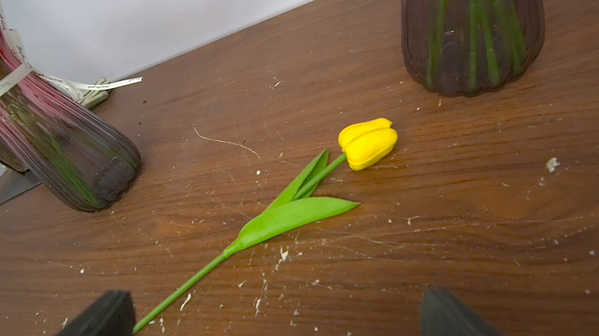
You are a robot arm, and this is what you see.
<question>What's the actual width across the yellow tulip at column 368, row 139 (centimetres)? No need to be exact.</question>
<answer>4 cm</answer>
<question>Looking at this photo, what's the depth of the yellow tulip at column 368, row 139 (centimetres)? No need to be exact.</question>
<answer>25 cm</answer>
